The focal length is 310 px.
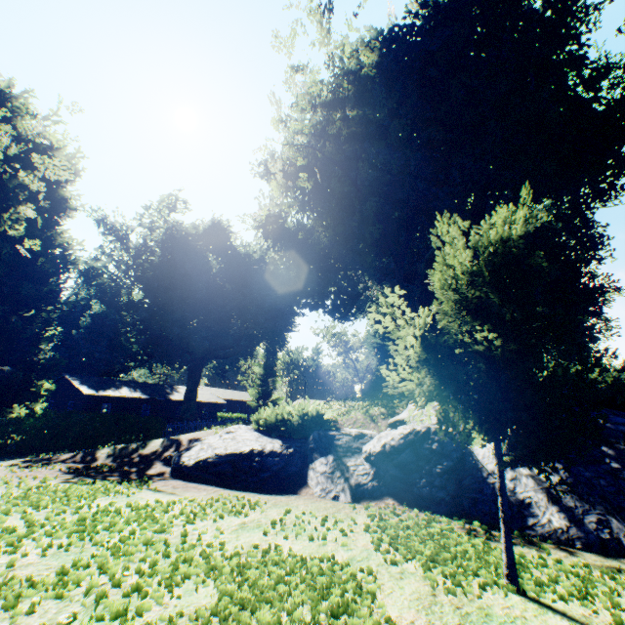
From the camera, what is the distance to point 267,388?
69.9 meters

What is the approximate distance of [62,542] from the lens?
429 cm

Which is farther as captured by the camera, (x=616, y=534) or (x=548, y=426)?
(x=616, y=534)

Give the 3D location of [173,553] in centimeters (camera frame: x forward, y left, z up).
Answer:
(428, 191, -330)

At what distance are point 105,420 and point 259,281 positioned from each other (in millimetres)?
19286

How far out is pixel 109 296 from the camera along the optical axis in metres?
36.3

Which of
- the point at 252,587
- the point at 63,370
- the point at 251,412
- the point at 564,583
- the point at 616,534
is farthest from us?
the point at 251,412

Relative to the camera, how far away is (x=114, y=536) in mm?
4660

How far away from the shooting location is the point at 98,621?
2.88 meters

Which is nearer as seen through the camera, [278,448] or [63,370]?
[278,448]

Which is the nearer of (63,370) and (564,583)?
(564,583)

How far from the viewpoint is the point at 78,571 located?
146 inches

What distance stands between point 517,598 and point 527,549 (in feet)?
5.96

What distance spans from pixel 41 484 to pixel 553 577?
9.85m

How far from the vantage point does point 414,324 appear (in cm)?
452

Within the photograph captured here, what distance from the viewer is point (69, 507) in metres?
5.81

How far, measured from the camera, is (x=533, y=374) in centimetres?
446

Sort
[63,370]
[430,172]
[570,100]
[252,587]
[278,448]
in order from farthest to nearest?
[63,370], [430,172], [570,100], [278,448], [252,587]

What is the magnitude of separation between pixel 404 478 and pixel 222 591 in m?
5.17

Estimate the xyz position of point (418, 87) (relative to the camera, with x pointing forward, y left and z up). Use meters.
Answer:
(17.44, -5.91, 12.56)

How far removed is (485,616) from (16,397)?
27.7 m

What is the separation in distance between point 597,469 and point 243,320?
1477 inches

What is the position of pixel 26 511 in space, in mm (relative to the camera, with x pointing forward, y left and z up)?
(5520, 5045, -3510)
